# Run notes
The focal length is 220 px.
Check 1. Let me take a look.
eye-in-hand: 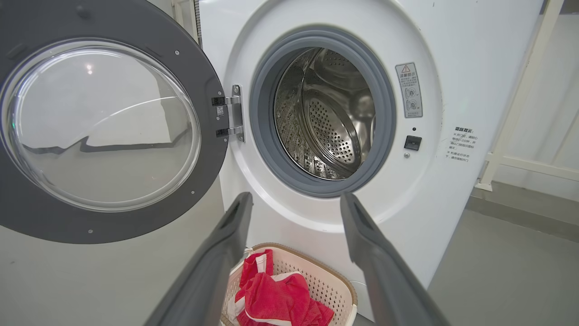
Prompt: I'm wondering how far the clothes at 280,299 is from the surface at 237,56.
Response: About 549 mm, straight-line.

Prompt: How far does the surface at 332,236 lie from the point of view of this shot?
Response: Maybe 512 mm.

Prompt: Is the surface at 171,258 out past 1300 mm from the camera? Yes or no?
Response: no

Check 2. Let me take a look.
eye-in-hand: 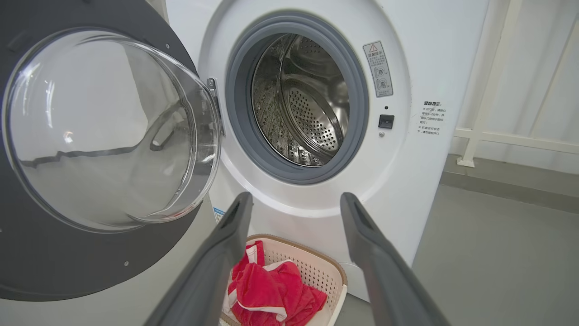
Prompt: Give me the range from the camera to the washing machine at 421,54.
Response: Somewhere near 294 mm.

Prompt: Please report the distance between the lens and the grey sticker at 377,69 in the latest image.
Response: 345 mm, roughly.

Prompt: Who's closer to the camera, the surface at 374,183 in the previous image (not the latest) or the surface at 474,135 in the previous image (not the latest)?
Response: the surface at 474,135 in the previous image (not the latest)

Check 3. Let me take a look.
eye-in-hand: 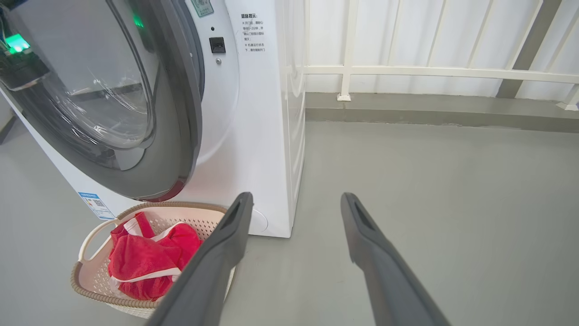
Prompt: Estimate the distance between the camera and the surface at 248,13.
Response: About 294 mm.

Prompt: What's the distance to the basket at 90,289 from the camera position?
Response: That's 415 mm.

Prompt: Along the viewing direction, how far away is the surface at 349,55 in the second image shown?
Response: It's 357 mm away.

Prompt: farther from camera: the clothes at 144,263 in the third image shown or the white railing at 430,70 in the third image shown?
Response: Probably the white railing.

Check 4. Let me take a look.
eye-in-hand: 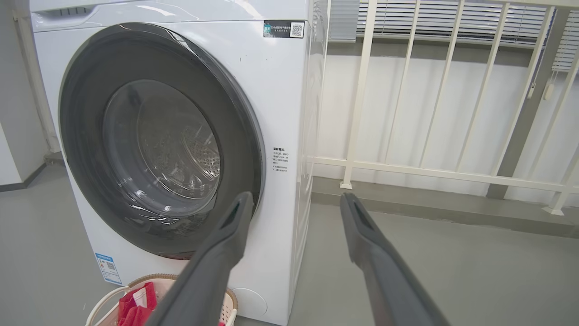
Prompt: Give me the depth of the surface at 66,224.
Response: 1017 mm or so.

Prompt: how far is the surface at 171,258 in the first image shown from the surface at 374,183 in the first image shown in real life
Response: Somewhere around 703 mm.

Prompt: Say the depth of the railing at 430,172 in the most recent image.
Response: About 1249 mm.

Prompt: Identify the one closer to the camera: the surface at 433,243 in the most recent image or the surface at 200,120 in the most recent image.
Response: The surface at 200,120 in the most recent image is in front.

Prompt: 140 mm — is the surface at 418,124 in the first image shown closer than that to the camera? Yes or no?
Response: no

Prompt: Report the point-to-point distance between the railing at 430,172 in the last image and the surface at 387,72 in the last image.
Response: Around 613 mm, point to point.

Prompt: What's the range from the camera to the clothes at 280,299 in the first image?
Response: The camera is 468 mm from the clothes at 280,299 in the first image.

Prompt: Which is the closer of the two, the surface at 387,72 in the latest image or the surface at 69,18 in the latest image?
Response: It looks like the surface at 69,18 in the latest image is nearer.

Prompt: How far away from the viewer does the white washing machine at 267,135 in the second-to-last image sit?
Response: Close to 405 mm.

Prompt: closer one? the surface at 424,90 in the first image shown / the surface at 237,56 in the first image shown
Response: Pretty sure it's the surface at 424,90 in the first image shown.

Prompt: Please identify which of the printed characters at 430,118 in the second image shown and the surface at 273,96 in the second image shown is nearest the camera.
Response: The printed characters at 430,118 in the second image shown, it seems.

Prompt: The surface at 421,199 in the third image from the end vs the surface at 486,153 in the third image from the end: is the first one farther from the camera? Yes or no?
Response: no

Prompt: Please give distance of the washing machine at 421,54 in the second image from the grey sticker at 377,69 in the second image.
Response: roughly 65 mm

